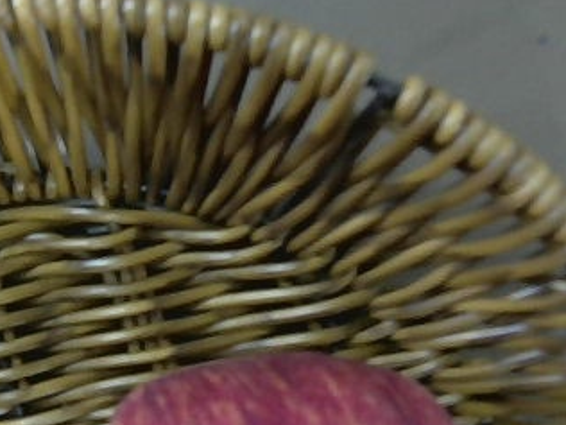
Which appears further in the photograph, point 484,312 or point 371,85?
point 484,312

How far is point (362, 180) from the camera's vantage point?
0.477 ft

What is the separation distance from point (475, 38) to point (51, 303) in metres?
0.098

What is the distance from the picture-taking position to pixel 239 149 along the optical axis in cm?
14.5

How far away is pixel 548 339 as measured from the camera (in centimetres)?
15.1

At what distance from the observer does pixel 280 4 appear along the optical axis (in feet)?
0.538

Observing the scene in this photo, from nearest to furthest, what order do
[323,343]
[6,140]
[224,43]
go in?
[224,43] → [6,140] → [323,343]

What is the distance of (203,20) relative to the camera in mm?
121

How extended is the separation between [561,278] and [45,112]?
0.090m

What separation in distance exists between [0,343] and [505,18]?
11.8 centimetres

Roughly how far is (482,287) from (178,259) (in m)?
0.057

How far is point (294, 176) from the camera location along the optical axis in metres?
0.145

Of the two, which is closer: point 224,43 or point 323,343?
point 224,43

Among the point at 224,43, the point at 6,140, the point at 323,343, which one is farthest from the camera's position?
the point at 323,343

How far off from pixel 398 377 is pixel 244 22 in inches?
2.25

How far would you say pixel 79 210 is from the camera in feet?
0.516

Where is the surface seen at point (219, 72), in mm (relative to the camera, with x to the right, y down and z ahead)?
(-10, -22, 131)

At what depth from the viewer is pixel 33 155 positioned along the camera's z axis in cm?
15.1

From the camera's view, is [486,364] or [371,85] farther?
[486,364]

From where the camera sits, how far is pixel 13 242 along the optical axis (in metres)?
0.160

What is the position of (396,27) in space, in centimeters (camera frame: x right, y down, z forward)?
(2.2, -3.6, 16.7)

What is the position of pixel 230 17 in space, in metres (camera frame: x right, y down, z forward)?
(-0.008, -0.028, 0.122)

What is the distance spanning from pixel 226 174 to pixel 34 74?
1.53 inches
